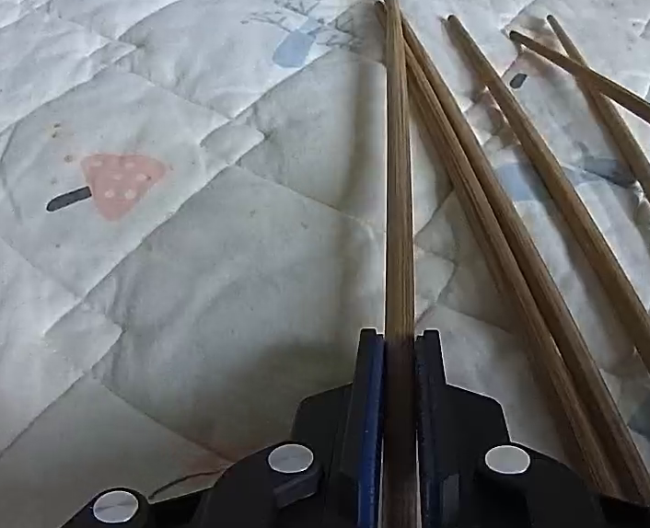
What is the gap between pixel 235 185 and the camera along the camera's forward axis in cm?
16.9

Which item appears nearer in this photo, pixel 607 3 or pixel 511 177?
pixel 511 177

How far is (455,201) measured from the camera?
0.568 ft

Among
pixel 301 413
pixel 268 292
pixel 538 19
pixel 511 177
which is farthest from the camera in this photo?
pixel 538 19

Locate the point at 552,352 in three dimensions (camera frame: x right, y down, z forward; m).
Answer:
(0.059, 0.024, 0.139)

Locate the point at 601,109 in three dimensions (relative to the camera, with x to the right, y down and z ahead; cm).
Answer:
(11.4, -6.3, 20.9)

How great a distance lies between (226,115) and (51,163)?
2.47 inches

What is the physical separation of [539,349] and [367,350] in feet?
0.174

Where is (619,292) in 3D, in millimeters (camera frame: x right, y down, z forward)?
(86, 10, 152)

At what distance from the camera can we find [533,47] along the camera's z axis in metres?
0.235

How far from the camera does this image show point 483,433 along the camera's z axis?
0.287 ft

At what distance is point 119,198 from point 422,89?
11.5 centimetres

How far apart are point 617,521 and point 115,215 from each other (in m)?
0.145

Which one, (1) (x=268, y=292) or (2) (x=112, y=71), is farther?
(2) (x=112, y=71)

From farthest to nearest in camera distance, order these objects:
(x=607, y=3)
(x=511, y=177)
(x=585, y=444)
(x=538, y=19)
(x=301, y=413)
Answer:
(x=607, y=3), (x=538, y=19), (x=511, y=177), (x=585, y=444), (x=301, y=413)

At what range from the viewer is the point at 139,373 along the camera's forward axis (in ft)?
0.431

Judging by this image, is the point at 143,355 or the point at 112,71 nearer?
the point at 143,355

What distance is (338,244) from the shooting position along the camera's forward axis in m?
0.160

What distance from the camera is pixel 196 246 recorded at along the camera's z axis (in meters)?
0.155

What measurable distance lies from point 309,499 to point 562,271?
4.46 inches

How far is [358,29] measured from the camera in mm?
230

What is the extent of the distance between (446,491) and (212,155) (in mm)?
131

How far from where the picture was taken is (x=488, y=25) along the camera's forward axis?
0.808 ft
